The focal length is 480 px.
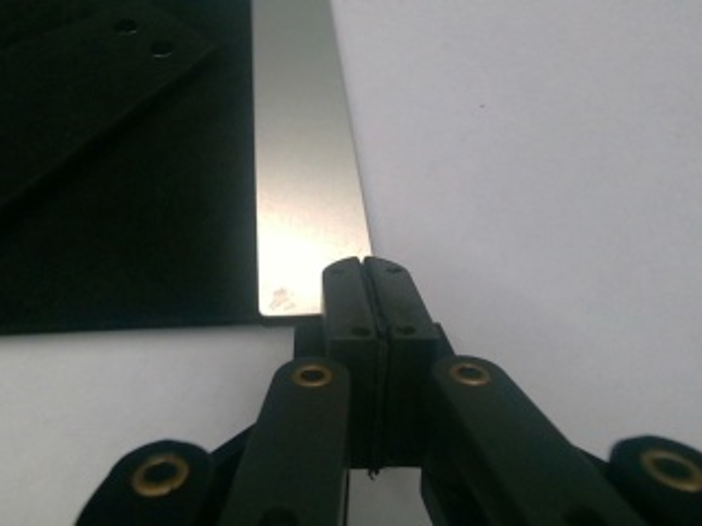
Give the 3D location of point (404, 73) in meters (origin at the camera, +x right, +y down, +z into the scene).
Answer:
(0.018, -0.066, 0.168)

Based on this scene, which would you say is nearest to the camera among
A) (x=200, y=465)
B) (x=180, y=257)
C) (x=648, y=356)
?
(x=200, y=465)

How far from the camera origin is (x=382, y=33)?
0.18 metres

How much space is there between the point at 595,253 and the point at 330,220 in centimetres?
7.7

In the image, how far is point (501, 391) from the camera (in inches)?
2.58

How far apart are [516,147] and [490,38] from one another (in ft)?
0.19

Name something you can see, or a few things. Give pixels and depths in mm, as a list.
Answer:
- black square plate (77, 198): 102 mm

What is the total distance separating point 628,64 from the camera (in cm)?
18.5

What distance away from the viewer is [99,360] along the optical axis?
0.334 feet

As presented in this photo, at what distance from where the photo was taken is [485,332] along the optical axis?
11.8 centimetres

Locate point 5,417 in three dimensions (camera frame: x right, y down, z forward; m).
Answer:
(-0.072, 0.032, 0.093)

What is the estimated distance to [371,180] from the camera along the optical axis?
139mm

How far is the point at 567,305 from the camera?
0.12 metres

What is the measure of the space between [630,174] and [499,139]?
1.64 inches

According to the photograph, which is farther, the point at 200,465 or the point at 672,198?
the point at 672,198

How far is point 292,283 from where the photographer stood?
9.7 centimetres

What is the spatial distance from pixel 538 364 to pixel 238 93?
113mm

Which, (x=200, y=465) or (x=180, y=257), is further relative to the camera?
(x=180, y=257)
